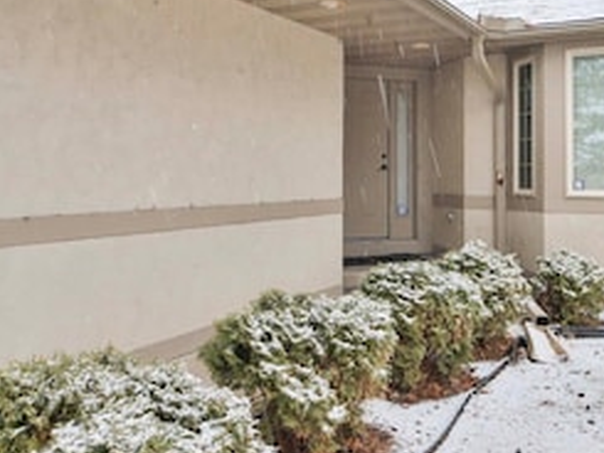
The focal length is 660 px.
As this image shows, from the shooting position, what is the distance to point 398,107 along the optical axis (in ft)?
29.6

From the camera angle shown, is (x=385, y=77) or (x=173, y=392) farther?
(x=385, y=77)

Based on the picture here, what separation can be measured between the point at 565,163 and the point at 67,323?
5422 mm

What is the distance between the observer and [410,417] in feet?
13.9

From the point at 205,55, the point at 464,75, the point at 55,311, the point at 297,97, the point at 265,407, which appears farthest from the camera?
the point at 464,75

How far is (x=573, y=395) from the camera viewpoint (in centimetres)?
441

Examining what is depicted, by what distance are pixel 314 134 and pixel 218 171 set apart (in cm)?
146

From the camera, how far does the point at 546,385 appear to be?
4.64 metres

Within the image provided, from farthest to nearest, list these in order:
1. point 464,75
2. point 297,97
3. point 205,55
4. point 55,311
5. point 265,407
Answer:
point 464,75, point 297,97, point 205,55, point 55,311, point 265,407

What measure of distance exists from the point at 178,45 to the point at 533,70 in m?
4.41

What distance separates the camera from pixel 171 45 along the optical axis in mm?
5052

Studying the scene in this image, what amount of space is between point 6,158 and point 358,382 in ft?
7.82

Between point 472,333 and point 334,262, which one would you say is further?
point 334,262

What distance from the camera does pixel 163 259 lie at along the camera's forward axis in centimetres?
515

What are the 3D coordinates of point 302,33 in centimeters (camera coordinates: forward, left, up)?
(644, -4, 192)

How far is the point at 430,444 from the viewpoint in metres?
3.75

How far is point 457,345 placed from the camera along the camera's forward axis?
463 centimetres

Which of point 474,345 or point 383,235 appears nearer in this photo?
point 474,345

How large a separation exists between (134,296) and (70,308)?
1.69 ft

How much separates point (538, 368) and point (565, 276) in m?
1.28

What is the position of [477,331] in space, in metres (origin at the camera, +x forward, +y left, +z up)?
(4.89, -1.34, -0.77)

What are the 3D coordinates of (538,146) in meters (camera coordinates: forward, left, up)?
(7.43, -2.82, 0.95)

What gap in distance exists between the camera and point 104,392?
2.55 metres
